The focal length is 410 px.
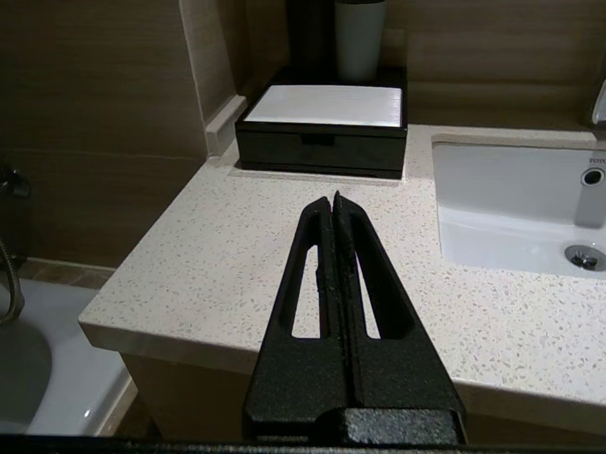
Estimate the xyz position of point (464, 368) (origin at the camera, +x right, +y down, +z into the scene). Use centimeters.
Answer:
(12.3, 10.8, 31.2)

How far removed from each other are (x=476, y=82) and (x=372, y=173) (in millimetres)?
311

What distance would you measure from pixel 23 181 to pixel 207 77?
399 millimetres

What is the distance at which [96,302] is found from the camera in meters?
0.382

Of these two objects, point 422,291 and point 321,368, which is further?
point 422,291

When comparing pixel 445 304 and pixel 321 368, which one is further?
pixel 445 304

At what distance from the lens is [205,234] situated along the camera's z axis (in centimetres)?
45.6

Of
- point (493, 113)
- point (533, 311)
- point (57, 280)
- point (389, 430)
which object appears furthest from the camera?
point (57, 280)

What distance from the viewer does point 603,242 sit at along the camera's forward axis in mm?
633

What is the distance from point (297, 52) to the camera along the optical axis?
65.5cm

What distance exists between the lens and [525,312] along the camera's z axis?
35.1 centimetres

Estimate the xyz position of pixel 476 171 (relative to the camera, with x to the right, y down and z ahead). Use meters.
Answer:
(0.271, -0.087, 0.647)

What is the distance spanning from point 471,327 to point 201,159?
16.80 inches

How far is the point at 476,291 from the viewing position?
14.63 inches

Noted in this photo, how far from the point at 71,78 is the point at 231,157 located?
0.246m

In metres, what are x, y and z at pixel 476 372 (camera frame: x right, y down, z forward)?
(0.130, 0.109, 0.308)

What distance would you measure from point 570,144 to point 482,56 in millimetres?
196

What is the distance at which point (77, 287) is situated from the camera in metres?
0.725

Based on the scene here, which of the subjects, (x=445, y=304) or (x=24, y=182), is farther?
(x=24, y=182)

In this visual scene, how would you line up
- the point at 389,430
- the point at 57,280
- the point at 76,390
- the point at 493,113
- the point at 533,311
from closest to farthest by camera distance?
the point at 389,430 → the point at 533,311 → the point at 76,390 → the point at 493,113 → the point at 57,280

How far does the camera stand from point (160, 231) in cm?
46.5

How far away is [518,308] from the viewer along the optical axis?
0.355 m

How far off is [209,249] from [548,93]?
1.967ft
